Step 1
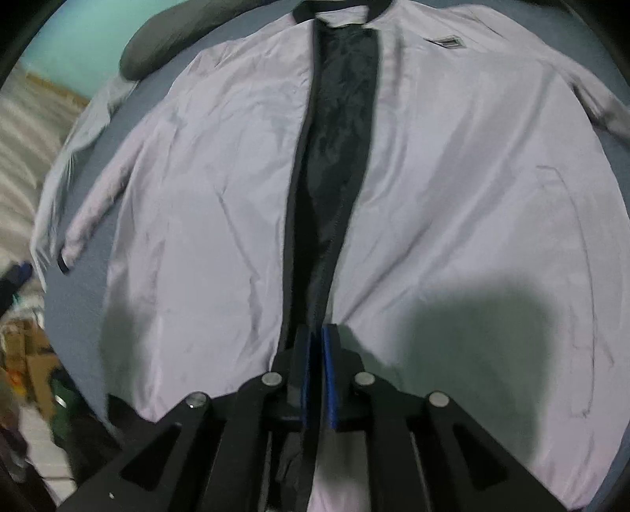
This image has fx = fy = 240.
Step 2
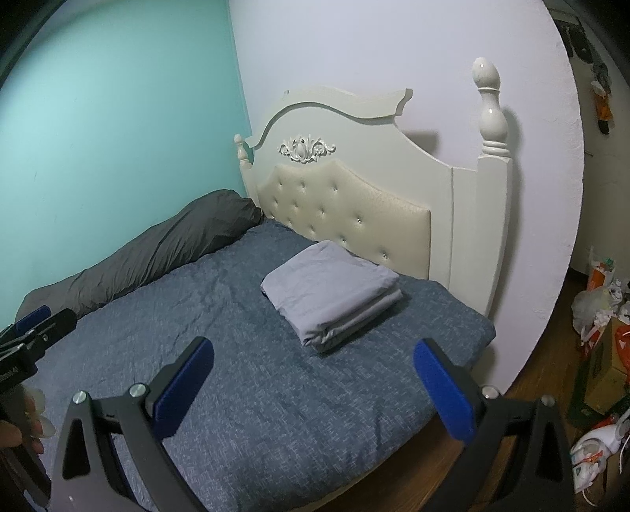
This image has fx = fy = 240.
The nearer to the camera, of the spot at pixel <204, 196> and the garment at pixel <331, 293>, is the garment at pixel <331, 293>.
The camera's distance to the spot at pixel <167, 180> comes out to 108.0 centimetres.
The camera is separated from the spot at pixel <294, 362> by 49.7 centimetres.
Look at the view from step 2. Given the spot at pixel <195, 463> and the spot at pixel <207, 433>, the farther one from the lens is the spot at pixel <207, 433>.
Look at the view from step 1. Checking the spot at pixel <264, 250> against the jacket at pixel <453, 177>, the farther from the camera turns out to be the spot at pixel <264, 250>.
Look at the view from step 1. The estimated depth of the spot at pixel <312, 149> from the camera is 15.7 centimetres.
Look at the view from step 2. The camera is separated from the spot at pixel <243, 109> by 108.3 centimetres.
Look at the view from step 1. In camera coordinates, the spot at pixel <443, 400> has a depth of 5.9 centimetres.
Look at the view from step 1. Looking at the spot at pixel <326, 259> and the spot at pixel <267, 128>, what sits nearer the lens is the spot at pixel <326, 259>.
